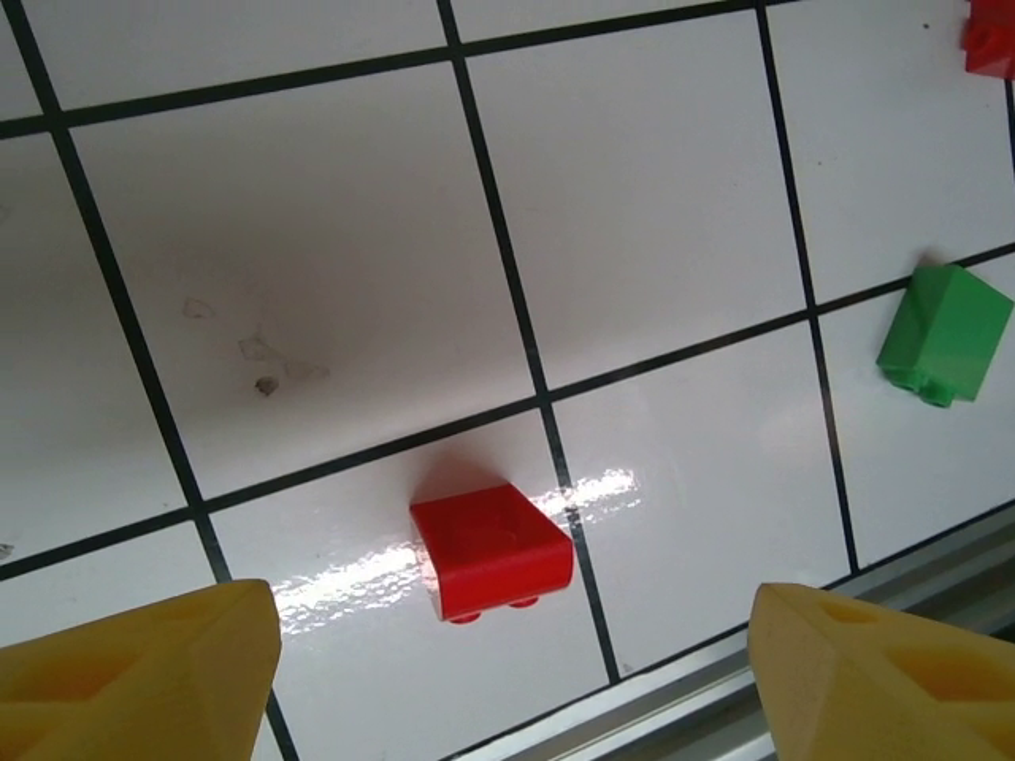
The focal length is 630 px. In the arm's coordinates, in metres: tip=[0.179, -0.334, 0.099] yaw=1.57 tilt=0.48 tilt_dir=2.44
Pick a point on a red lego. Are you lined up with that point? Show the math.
Red lego: at (490, 549)
Where the gripper would land: (411, 474)
Error right in the image ≈ 0.012 m
Error up in the image ≈ -0.011 m
Image right, in the arm's axes = (cos(yaw), sin(yaw)) = (cos(1.57), sin(1.57)) = (0.001, 1.000)
Image up, in the arm's axes = (-sin(yaw), cos(yaw)) = (-1.000, 0.001)
Move = error right × image right + error up × image up = 0.012 × (0.001, 1.000) + (-0.011) × (-1.000, 0.001) = (0.011, 0.012) m
New position = tip + move = (0.179, -0.334) + (0.011, 0.012) = (0.190, -0.322) m
Distance to move = √(0.011² + 0.012²) = 0.016 m
Lined up (within 0.02 m)? 0.016 < 0.02, so yes
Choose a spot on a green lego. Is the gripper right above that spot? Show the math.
Green lego: at (946, 335)
Where the gripper would land: (411, 474)
Error right in the image ≈ 0.179 m
Error up in the image ≈ 0.038 m
Image right, in the arm's axes = (cos(yaw), sin(yaw)) = (cos(1.57), sin(1.57)) = (0.001, 1.000)
Image up, in the arm's axes = (-sin(yaw), cos(yaw)) = (-1.000, 0.001)
Move = error right × image right + error up × image up = 0.179 × (0.001, 1.000) + 0.038 × (-1.000, 0.001) = (-0.038, 0.179) m
New position = tip + move = (0.179, -0.334) + (-0.038, 0.179) = (0.141, -0.155) m
Distance to move = √((-0.038)² + 0.179²) = 0.183 m
Lined up (within 0.02 m)? 0.183 ≥ 0.02, so no
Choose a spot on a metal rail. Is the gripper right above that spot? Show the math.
Metal rail: at (890, 579)
Where the gripper would land: (411, 474)
Error right in the image ≈ 0.174 m
Error up in the image ≈ -0.052 m
Image right, in the arm's axes = (cos(yaw), sin(yaw)) = (cos(1.57), sin(1.57)) = (0.001, 1.000)
Image up, in the arm's axes = (-sin(yaw), cos(yaw)) = (-1.000, 0.001)
Move = error right × image right + error up × image up = 0.174 × (0.001, 1.000) + (-0.052) × (-1.000, 0.001) = (0.052, 0.174) m
New position = tip + move = (0.179, -0.334) + (0.052, 0.174) = (0.231, -0.160) m
Distance to move = √(0.052² + 0.174²) = 0.182 m
Lined up (within 0.02 m)? 0.182 ≥ 0.02, so no
